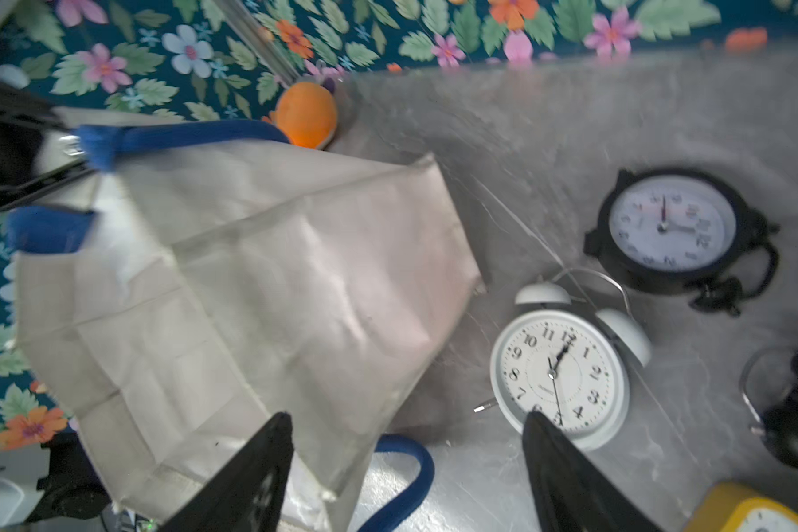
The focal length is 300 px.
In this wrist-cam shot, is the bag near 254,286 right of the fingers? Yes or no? No.
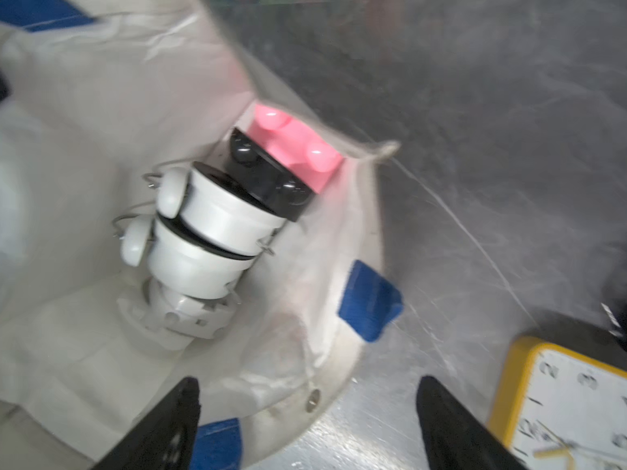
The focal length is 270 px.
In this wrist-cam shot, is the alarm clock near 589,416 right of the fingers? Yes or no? Yes.
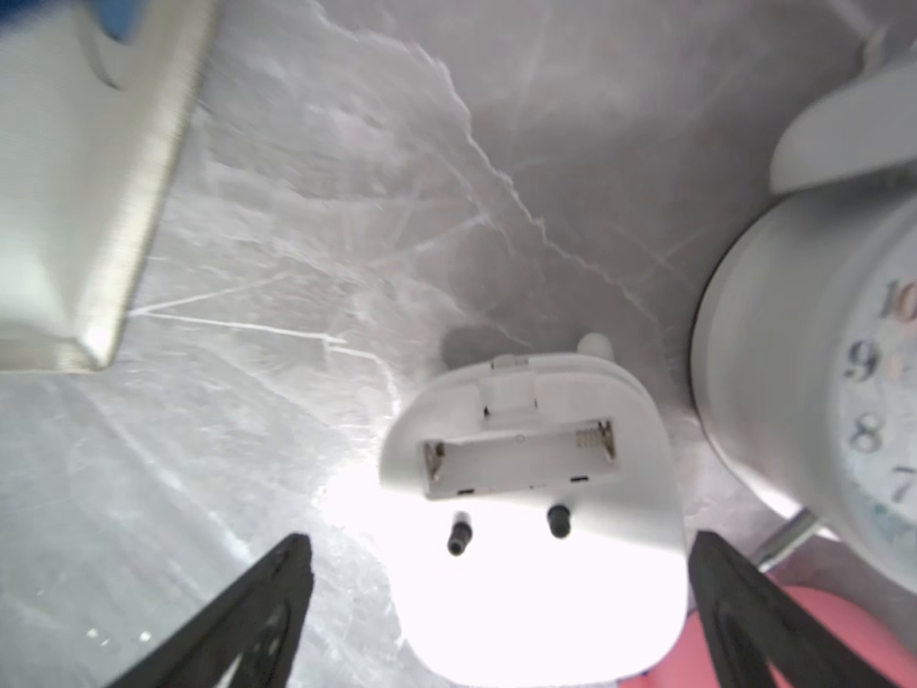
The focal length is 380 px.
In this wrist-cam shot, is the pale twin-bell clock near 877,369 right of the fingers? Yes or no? Yes.
